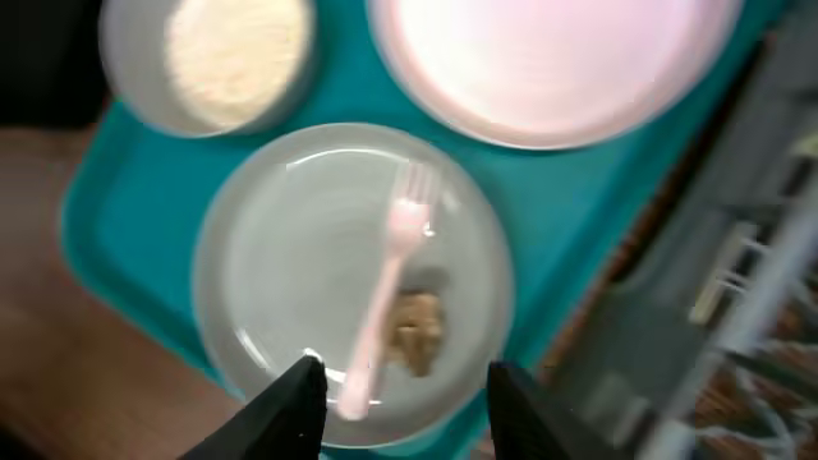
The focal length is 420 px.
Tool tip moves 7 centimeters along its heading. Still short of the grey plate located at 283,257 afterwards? Yes.
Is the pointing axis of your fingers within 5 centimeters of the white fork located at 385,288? No.
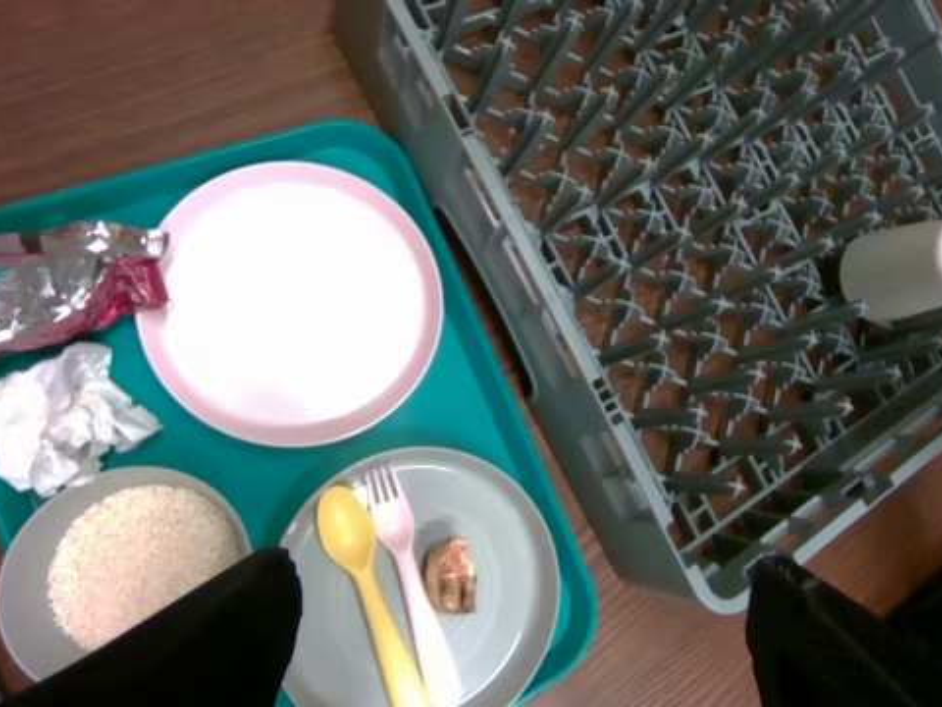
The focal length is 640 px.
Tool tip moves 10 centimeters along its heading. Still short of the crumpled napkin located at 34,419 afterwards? Yes.
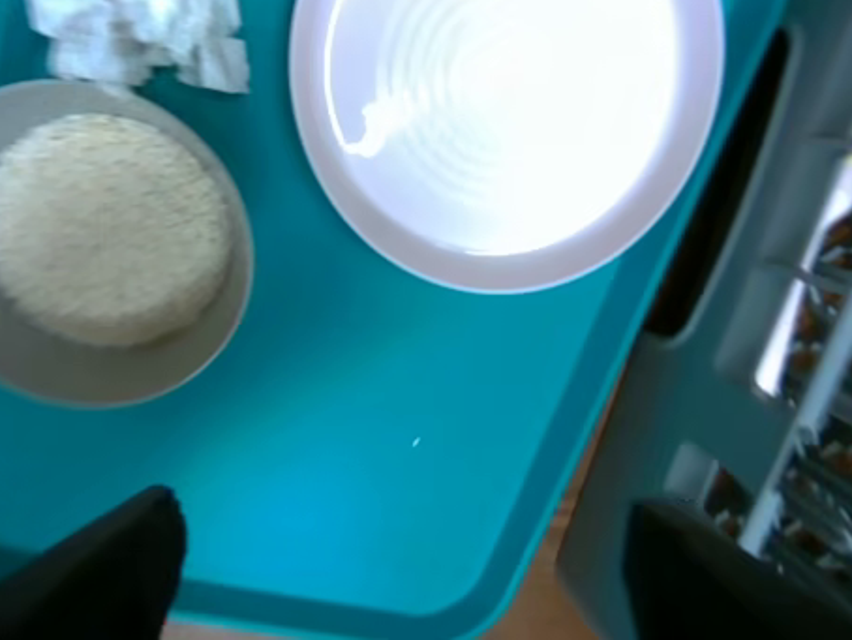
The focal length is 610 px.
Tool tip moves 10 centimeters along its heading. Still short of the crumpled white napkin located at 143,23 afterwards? Yes.
